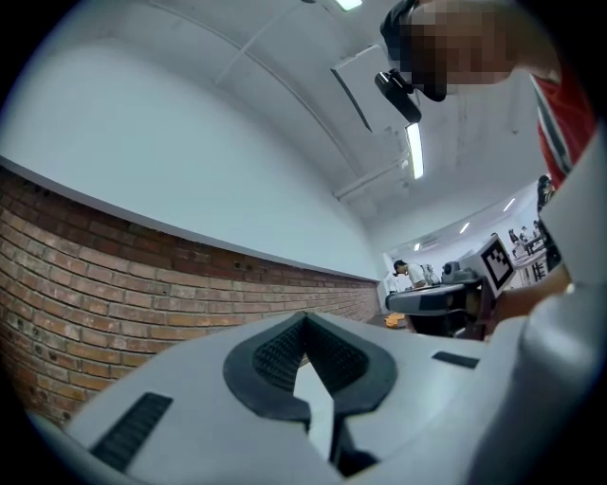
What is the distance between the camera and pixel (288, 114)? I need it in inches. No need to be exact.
56 in
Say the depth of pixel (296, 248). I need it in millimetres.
1020 mm
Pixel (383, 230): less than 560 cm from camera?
yep
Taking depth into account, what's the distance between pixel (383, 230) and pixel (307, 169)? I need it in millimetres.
2610 mm
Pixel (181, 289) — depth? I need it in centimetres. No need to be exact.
50 cm
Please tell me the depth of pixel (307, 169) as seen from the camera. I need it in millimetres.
1849 mm
